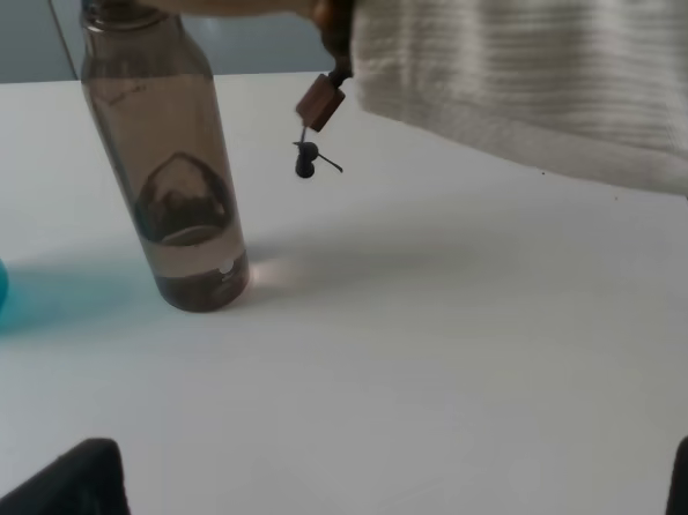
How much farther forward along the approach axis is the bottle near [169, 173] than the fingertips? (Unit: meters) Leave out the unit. 0.292
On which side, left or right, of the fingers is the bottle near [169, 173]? left
